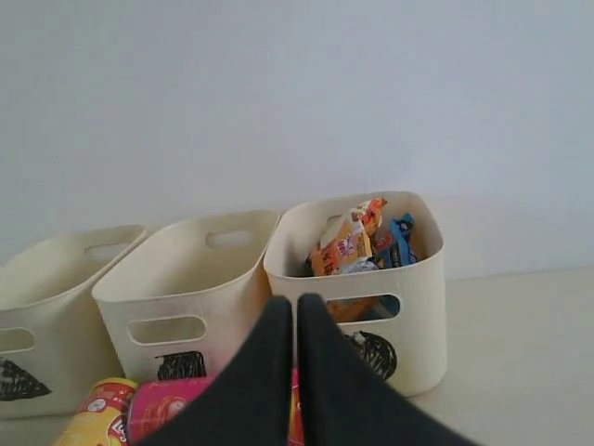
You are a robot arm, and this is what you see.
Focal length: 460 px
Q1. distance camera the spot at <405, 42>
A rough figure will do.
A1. 22 in or so.

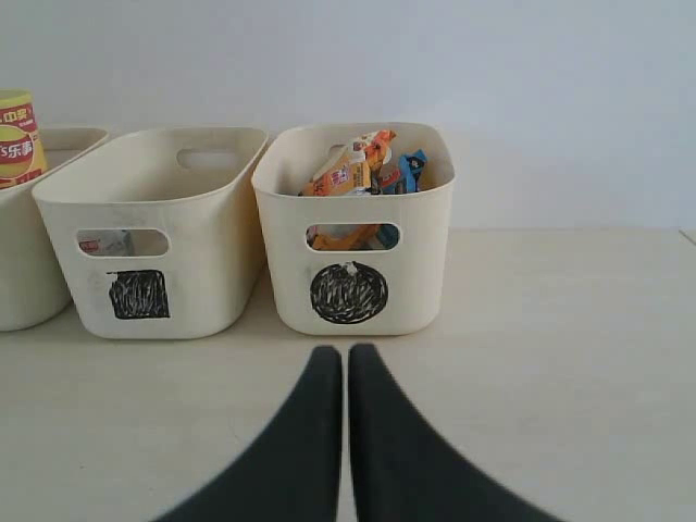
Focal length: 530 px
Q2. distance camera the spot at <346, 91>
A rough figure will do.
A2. 24 in or so.

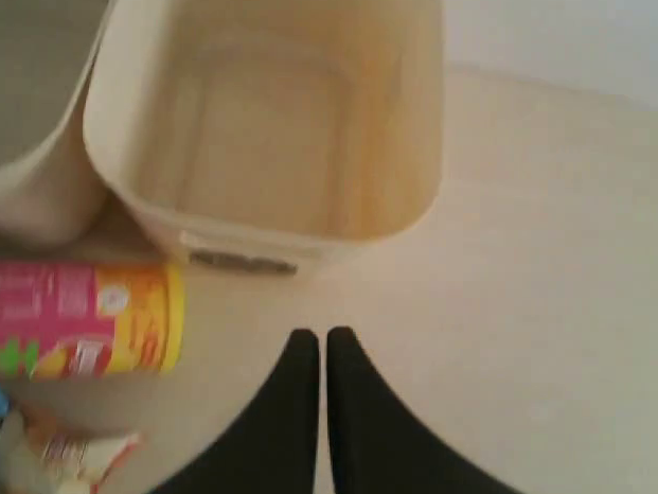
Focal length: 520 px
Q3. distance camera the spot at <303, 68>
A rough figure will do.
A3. 16 in or so.

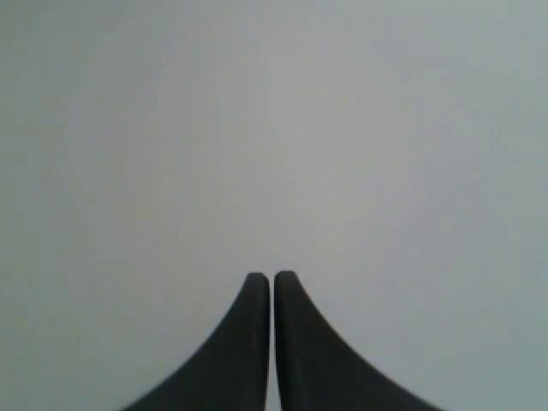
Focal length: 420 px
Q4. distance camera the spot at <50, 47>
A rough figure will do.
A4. 14 in or so.

